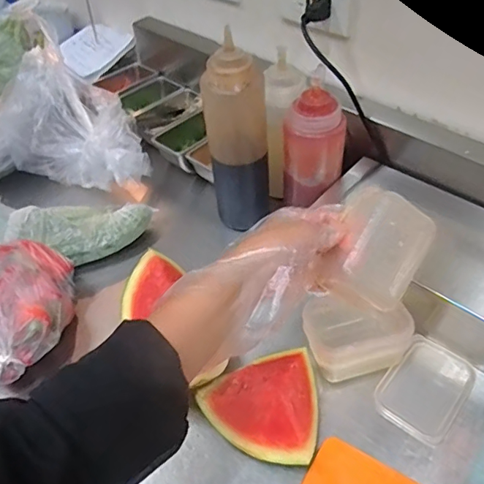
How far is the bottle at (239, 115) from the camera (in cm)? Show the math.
Endpoints: (227, 25), (241, 231)
Physical span: about 27.5 cm
Span in the image = sqrt((241 - 227)^2 + (231 - 25)^2) = 206 px
Focal length: about 490 px
Depth = focal length * physical span / span in the image = 490 * 27.5 / 206 = 65.4 cm
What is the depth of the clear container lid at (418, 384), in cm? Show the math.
Endpoints: (445, 348), (399, 428)
Physical span: about 10.2 cm
Span in the image = sqrt((445 - 399)^2 + (428 - 348)^2) = 92 px
Depth = focal length * physical span / span in the image = 490 * 10.2 / 92 = 54.3 cm
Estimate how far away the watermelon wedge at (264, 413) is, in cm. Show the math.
Endpoints: (195, 402), (317, 402)
Physical span: about 12.8 cm
Span in the image = 317 - 195 = 122 px
Depth = focal length * physical span / span in the image = 490 * 12.8 / 122 = 51.4 cm
